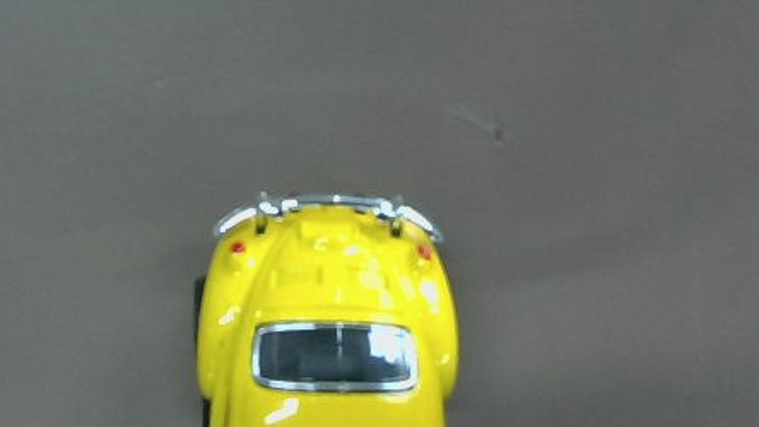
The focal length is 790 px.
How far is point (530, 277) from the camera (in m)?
0.163
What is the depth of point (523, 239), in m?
0.162
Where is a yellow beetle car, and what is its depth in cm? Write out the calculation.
Location: (329, 345)
Opposite edges: (209, 403), (441, 403)
Size in pixels = 441 − 209 = 232 px
Actual size ≈ 3.9 cm
Distance = focal length × actual size ÷ size in pixels = 790 × 3.9 ÷ 232 = 13.3 cm
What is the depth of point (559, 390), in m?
0.167
